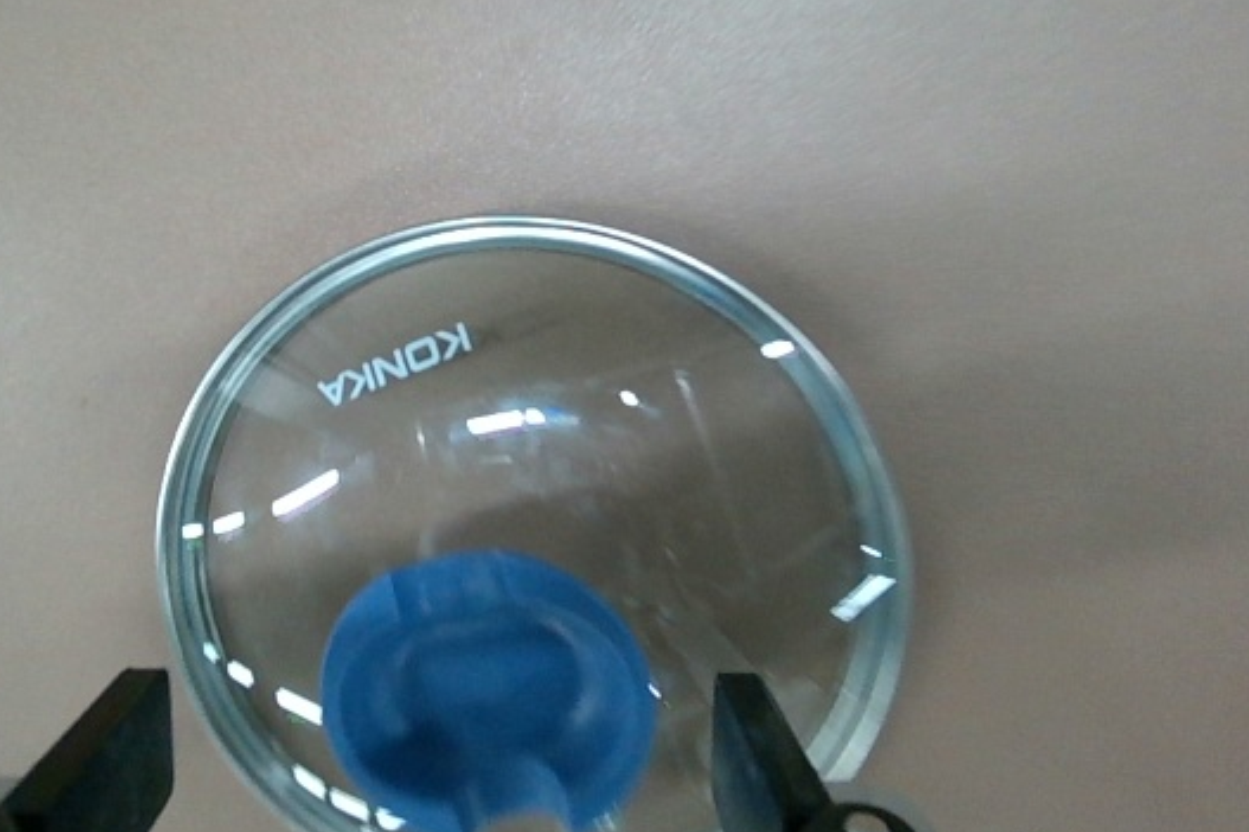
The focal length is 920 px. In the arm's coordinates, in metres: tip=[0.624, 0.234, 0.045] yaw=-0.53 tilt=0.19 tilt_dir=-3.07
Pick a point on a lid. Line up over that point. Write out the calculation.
Lid: pixel (515, 480)
Spot straight below the gripper: (452, 676)
Offset right in the image ≈ 0.005 m
Offset up in the image ≈ 0.021 m
Image right, in the arm's axes = (cos(yaw), sin(yaw)) = (cos(-0.53), sin(-0.53)) = (0.863, -0.506)
Image up, in the arm's axes = (-sin(yaw), cos(yaw)) = (0.506, 0.863)
Move = offset right × image right + offset up × image up = 0.005 × (0.863, -0.506) + 0.021 × (0.506, 0.863) = (0.015, 0.016) m
New position = tip + move = (0.624, 0.234) + (0.015, 0.016) = (0.639, 0.250) m
Distance to move = √(0.015² + 0.016²) = 0.022 m
Lined up before moving (within 0.02 m)? 0.022 ≥ 0.02, so no
